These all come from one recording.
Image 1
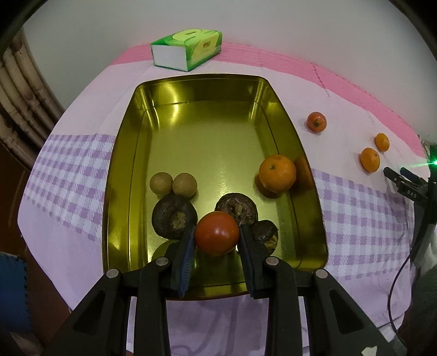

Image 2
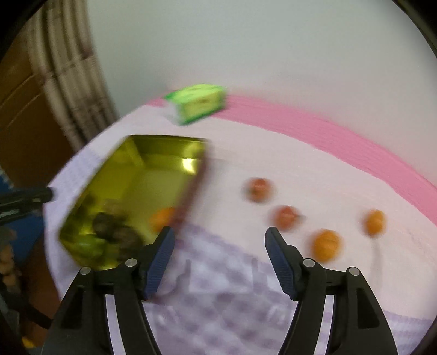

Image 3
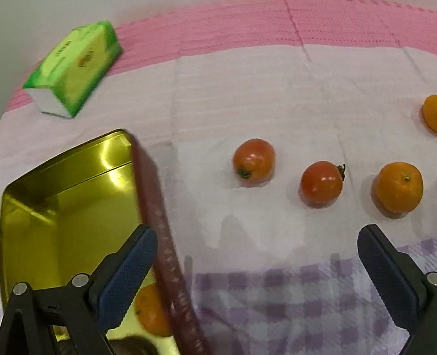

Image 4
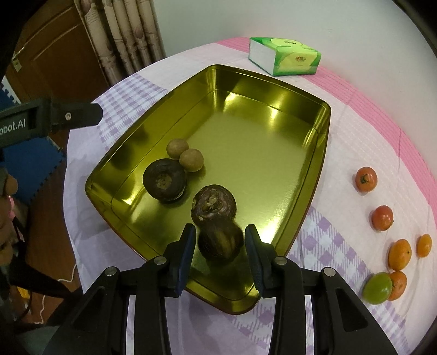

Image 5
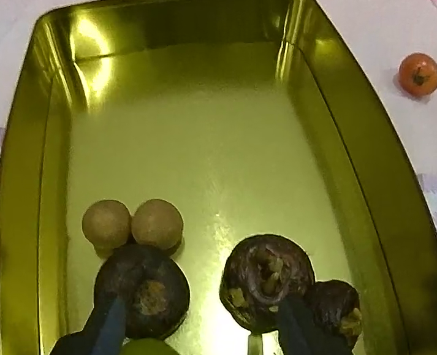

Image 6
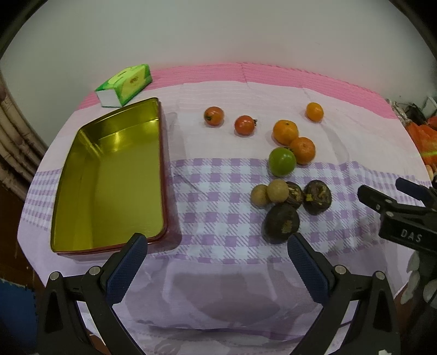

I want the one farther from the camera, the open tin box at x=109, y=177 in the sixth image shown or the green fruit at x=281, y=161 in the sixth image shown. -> I'd go with the open tin box.
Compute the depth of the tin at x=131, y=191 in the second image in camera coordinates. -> Estimated at 25.4 cm.
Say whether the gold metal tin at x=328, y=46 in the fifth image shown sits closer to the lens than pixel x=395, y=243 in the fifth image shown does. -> nope
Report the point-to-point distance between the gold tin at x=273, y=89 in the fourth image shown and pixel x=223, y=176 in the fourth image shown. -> It's about 13.6 cm.
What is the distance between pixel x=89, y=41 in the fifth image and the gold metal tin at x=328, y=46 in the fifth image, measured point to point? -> 15.1 cm
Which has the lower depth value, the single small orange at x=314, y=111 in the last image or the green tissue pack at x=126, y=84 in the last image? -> I'd say the single small orange.
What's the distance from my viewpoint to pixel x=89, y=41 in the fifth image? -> Close to 22.9 cm.
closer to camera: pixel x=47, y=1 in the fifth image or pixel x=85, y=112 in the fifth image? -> The nearer one is pixel x=85, y=112 in the fifth image.
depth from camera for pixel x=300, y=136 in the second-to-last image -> Roughly 21.7 cm from the viewpoint.
